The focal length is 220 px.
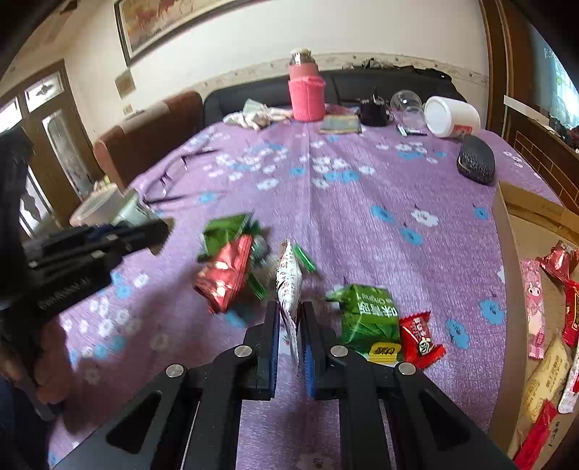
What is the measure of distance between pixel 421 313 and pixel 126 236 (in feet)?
0.66

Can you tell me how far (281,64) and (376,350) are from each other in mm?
1767

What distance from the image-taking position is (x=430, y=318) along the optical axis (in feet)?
0.41

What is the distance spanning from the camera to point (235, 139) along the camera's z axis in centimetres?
46.5

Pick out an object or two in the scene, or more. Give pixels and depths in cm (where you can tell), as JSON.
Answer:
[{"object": "white-and-red packet", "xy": [288, 286], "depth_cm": 11.5}, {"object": "small red candy", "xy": [420, 338], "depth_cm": 10.4}, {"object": "cardboard box", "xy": [507, 253]}]

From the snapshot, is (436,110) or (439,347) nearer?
(439,347)

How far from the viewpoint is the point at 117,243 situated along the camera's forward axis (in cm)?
11.1

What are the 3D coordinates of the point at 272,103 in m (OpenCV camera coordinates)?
(-0.089, -0.960, 1.233)

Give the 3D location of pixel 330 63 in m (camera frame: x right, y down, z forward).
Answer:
(0.311, -1.286, 1.107)

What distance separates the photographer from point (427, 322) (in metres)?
0.12

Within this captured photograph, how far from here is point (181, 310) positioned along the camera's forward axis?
0.552ft

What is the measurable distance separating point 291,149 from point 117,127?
128.2cm

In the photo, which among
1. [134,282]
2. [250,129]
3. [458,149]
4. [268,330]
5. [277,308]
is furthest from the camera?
[250,129]

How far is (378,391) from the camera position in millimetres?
61

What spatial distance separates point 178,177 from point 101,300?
0.856ft

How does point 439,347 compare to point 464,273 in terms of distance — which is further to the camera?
point 464,273

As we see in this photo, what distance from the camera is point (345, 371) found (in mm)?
66

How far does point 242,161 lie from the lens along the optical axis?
1.141 ft
